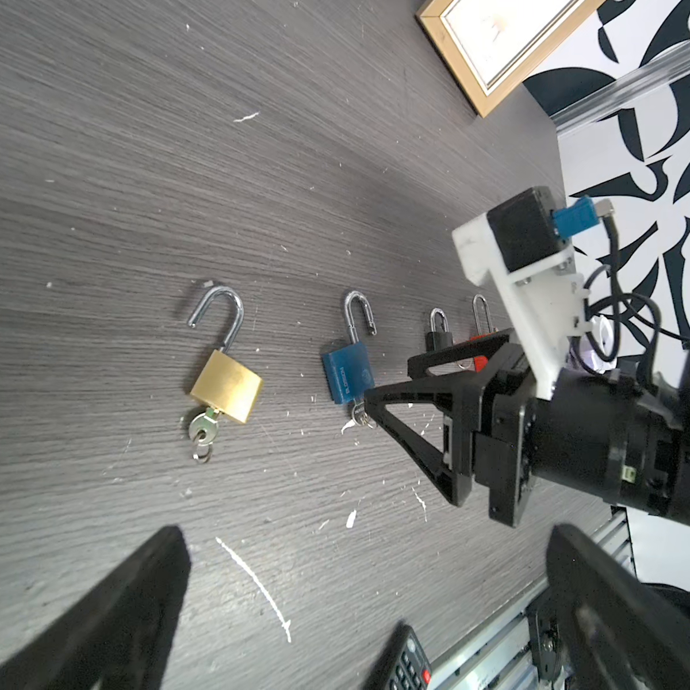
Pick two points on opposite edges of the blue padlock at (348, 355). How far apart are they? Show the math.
True span ~ 8.3 cm
Edges: (346, 403), (351, 289)
Span in the image = sqrt((351 - 346)**2 + (403 - 289)**2) = 114 px
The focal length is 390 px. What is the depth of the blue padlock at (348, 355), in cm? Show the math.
Depth = focal length * true span / span in the image = 390 * 8.3 / 114 = 28.4 cm
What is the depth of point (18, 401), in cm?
16.2
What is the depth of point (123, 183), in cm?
20.3
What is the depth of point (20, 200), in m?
0.173
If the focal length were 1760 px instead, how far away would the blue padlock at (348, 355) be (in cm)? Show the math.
Depth = focal length * true span / span in the image = 1760 * 8.3 / 114 = 128.1 cm
